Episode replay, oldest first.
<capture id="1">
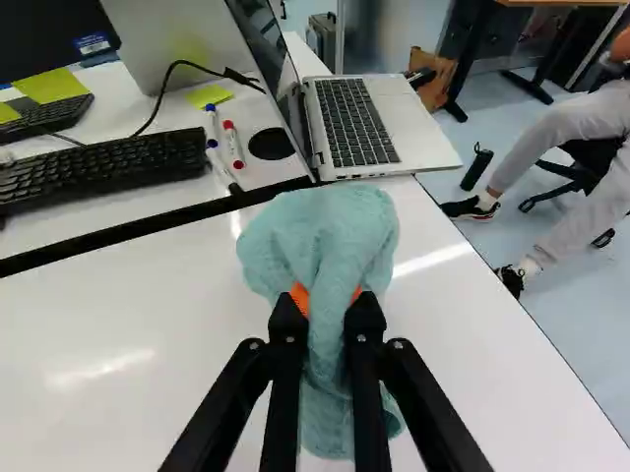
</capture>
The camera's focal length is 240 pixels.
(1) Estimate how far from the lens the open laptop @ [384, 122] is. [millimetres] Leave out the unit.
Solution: 415
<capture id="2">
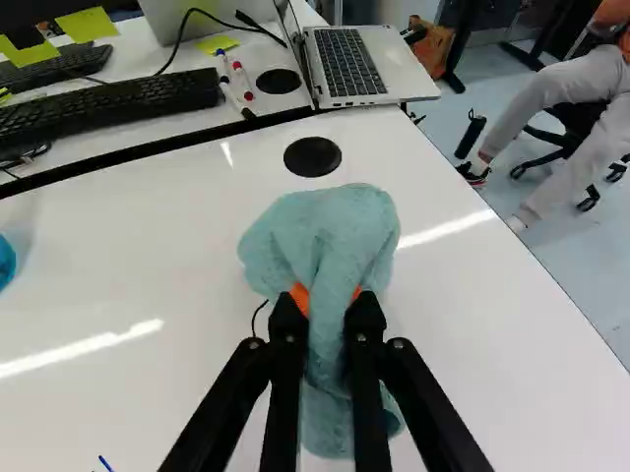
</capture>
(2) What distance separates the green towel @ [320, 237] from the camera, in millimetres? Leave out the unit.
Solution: 132
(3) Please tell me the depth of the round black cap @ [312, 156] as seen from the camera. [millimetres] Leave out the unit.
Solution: 365
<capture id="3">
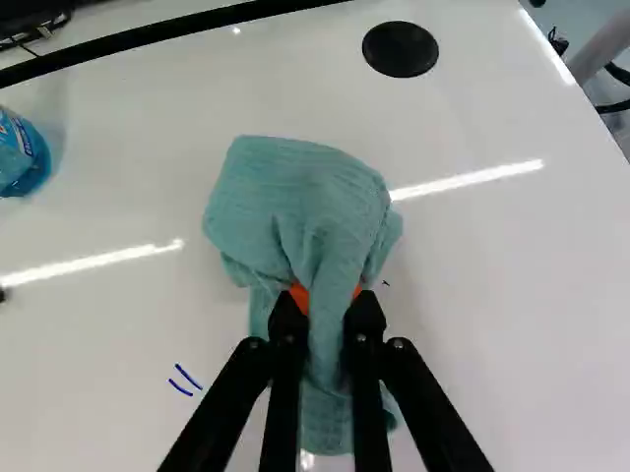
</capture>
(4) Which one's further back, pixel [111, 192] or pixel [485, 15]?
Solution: pixel [485, 15]
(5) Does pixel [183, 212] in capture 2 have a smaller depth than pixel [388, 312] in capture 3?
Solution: no
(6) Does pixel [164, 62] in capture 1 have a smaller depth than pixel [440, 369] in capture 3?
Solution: no
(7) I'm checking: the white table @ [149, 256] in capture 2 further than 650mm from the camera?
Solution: no
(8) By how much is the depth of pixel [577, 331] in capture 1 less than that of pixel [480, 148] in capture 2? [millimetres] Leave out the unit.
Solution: 267
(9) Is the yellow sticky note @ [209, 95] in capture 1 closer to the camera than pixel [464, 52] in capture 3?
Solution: no
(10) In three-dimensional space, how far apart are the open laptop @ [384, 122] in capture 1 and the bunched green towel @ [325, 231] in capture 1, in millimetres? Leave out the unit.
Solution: 368
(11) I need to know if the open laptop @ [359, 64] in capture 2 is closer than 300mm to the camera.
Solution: no
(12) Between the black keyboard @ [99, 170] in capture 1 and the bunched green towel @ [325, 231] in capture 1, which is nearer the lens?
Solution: bunched green towel
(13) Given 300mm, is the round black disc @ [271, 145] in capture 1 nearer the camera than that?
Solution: no
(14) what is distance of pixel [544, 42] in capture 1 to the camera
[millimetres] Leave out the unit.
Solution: 2083
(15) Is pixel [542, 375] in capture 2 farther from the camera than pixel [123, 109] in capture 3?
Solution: no
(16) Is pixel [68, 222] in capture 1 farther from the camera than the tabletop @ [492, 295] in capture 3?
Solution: yes
